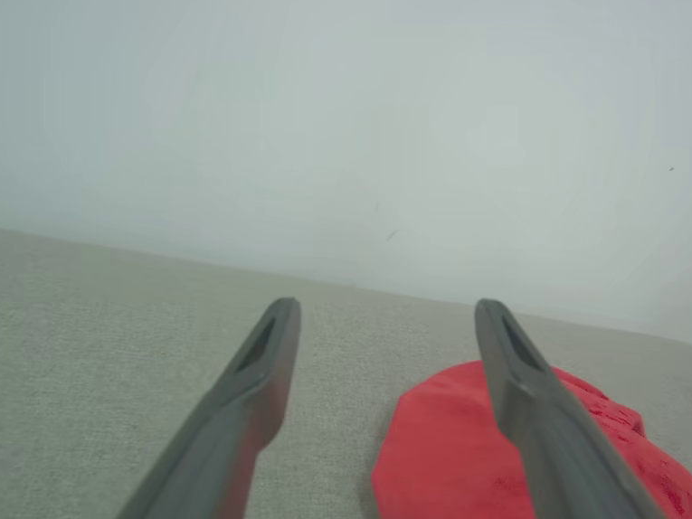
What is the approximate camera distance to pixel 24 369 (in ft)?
0.797

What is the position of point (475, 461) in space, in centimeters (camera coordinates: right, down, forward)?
(6.3, 9.8, 20.1)

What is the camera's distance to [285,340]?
0.306 feet

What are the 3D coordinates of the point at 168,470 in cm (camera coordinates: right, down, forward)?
(-2.6, 3.1, 6.3)

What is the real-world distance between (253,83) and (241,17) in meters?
0.064

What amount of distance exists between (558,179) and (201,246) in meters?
0.500

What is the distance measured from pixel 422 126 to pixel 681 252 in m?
0.514

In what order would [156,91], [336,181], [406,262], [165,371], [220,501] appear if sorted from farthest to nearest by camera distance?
1. [406,262]
2. [336,181]
3. [156,91]
4. [165,371]
5. [220,501]

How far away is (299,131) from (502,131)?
26.1 cm

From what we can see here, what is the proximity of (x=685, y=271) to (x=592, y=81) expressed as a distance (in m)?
0.402

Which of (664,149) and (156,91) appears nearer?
(156,91)

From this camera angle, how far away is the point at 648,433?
12.92 inches

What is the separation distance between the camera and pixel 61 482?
192 millimetres

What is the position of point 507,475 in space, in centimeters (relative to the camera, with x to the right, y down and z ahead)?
(7.5, 10.0, 19.0)

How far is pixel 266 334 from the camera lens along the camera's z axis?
3.68 inches

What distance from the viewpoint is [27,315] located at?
0.929 feet

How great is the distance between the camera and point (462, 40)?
0.518 metres

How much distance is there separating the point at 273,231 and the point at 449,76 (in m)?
0.290

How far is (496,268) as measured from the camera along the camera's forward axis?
2.174 feet

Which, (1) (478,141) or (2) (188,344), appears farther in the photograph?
(1) (478,141)

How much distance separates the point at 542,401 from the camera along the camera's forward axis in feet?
0.236

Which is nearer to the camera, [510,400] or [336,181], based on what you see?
[510,400]

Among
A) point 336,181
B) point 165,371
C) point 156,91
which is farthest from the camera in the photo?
point 336,181
